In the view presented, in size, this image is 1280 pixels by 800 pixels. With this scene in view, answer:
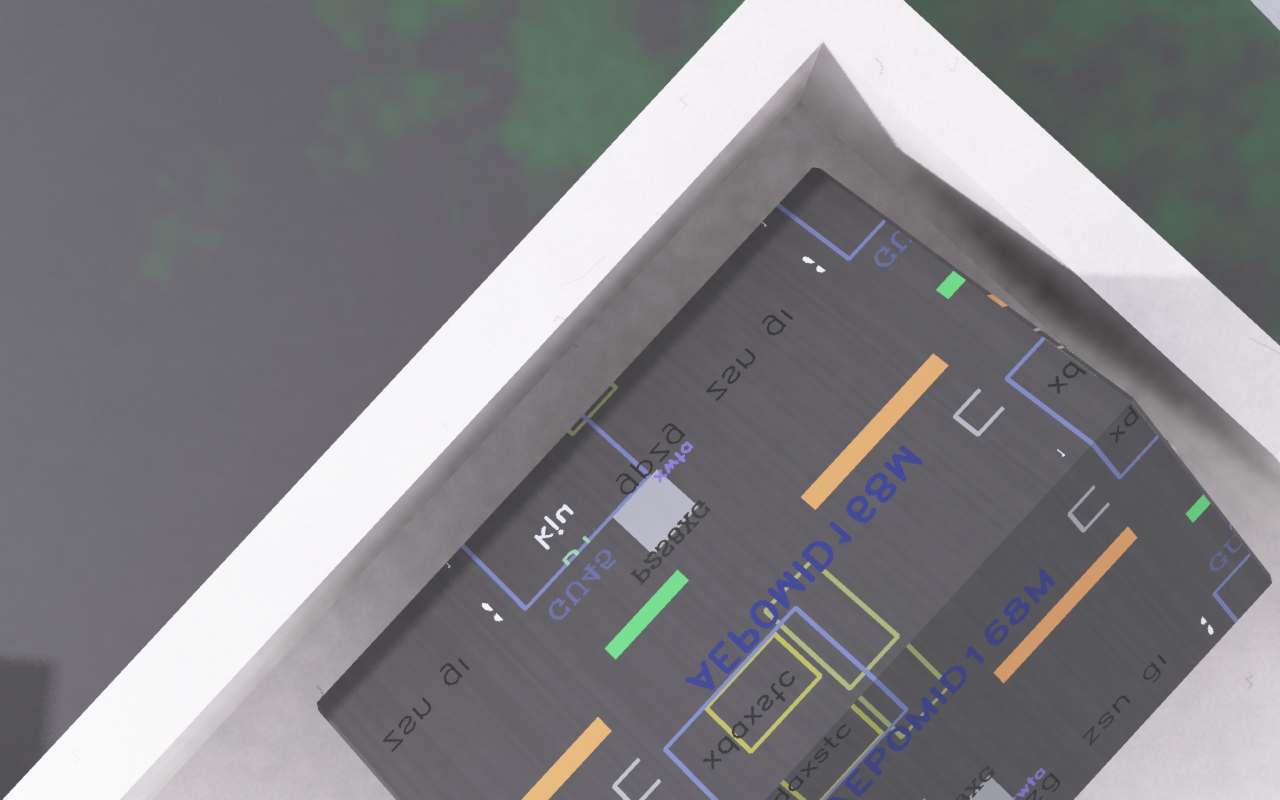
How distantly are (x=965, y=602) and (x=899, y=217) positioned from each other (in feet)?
0.390

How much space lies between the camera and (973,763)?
48.8 cm

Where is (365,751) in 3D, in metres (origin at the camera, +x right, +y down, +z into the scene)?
(-0.045, 0.057, 0.506)

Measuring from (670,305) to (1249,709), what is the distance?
0.128 metres

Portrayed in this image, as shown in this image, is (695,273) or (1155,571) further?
(695,273)

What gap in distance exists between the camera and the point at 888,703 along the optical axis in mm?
468

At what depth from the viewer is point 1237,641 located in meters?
0.563

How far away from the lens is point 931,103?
0.495 meters

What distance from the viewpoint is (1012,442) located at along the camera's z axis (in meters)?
0.472

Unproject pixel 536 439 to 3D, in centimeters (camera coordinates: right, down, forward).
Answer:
(-1.9, 0.7, 56.5)

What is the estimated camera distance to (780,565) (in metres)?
0.482

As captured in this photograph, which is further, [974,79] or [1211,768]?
[1211,768]

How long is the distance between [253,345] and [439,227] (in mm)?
40

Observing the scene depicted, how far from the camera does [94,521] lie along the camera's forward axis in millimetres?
567

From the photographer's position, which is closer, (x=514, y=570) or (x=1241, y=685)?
(x=514, y=570)

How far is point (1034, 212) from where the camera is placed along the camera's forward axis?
49.4 cm

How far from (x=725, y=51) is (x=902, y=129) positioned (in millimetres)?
33

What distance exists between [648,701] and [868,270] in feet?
0.260

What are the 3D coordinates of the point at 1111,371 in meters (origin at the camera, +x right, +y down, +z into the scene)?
(0.083, -0.005, 0.549)

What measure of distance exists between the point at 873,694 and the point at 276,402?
5.95 inches

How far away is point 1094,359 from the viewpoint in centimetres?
55.2
